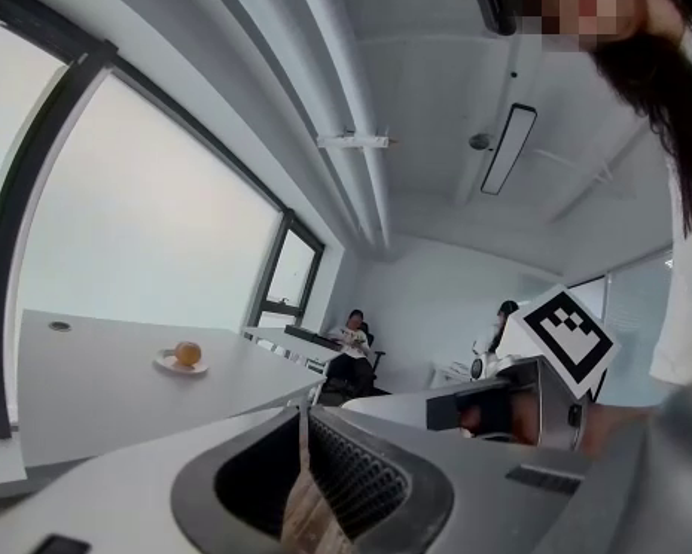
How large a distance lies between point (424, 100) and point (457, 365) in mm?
3164

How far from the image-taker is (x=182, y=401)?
12.95 inches

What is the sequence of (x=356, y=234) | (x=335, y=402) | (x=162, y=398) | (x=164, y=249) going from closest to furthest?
(x=162, y=398), (x=164, y=249), (x=335, y=402), (x=356, y=234)

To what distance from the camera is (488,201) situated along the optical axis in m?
3.391

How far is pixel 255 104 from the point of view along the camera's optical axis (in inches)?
37.05

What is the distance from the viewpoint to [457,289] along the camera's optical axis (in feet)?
10.515

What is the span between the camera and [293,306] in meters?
2.498

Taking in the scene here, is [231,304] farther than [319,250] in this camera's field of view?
No

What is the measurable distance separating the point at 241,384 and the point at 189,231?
1.045 m

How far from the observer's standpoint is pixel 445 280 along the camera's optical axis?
327.3 cm

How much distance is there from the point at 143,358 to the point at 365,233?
7.949 feet

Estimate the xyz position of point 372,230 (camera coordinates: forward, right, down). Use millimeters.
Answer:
(2518, 303, -524)

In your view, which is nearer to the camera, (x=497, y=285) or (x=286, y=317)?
(x=286, y=317)

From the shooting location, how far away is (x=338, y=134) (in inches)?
47.46

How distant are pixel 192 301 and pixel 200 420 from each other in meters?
1.183

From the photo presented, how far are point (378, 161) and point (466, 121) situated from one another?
5.297 feet

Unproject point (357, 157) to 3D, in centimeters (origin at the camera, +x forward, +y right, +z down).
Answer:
(148.0, 9.9, -82.7)

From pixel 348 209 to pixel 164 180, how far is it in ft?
5.378

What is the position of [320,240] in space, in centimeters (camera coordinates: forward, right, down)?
(264.4, -29.4, -43.7)

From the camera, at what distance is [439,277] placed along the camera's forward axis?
129.98 inches

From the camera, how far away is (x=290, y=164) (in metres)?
1.353

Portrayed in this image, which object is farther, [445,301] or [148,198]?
[445,301]

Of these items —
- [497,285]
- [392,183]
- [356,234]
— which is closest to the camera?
[356,234]
